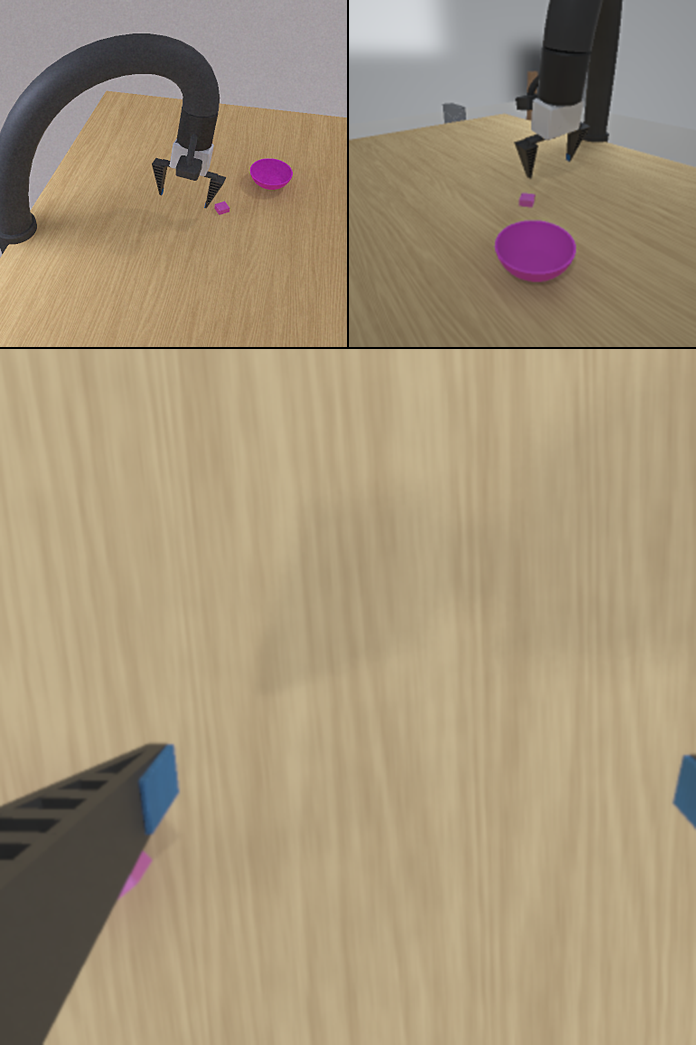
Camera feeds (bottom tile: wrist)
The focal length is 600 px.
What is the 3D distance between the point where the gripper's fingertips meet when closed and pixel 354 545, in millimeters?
61

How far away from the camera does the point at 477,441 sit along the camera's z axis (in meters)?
0.144

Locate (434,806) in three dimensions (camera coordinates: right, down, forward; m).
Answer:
(0.023, 0.029, 0.159)

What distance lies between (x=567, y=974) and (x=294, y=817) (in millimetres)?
92

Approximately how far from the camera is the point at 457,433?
0.472 ft

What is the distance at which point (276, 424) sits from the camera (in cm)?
14.2

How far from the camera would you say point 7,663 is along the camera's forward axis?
0.484 ft

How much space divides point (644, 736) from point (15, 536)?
16.5 centimetres

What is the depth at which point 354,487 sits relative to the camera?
0.475 ft

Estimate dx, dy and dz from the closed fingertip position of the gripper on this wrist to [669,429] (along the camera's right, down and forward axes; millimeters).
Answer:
(65, -82, 27)

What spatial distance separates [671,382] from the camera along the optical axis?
0.144 m

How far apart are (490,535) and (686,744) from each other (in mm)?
79

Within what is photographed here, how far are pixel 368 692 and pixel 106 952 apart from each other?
0.097 metres

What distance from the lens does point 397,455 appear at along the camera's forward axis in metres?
0.144

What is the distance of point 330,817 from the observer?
15.8 cm

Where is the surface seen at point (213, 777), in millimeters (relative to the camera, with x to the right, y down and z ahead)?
(-34, 21, 155)

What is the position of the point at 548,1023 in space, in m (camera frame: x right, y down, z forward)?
(0.058, 0.095, 0.172)

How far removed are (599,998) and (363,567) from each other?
140mm

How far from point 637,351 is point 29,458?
14.6cm

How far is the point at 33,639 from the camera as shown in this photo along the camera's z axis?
0.147 m
